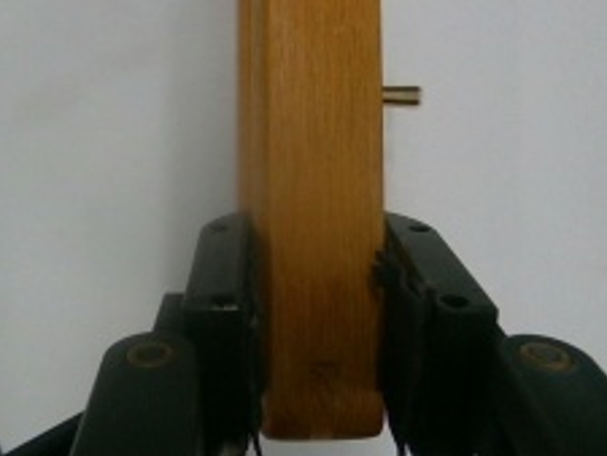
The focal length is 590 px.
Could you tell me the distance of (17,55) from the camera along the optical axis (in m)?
0.182

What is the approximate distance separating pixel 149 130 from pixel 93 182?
2.6 cm

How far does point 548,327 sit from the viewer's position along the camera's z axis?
0.270 metres

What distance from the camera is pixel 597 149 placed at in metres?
0.288

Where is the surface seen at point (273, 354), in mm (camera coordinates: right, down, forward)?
(-5, 20, 93)

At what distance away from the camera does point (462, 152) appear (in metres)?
0.255

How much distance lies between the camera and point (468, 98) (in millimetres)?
257

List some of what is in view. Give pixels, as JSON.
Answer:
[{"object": "small metal pin", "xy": [403, 93]}]

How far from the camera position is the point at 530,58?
0.273 m

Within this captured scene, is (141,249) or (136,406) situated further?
(141,249)

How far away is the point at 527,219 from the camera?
26.8cm

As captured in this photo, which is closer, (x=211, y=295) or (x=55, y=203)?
(x=211, y=295)

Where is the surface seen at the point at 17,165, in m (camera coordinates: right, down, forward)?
(-0.091, -0.020, 0.180)

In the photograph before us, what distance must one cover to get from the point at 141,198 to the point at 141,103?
1.28 inches

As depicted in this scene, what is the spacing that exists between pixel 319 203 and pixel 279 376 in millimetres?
28

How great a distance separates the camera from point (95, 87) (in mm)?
192

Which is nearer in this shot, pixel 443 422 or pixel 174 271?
pixel 443 422

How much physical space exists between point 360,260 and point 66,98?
0.135 meters
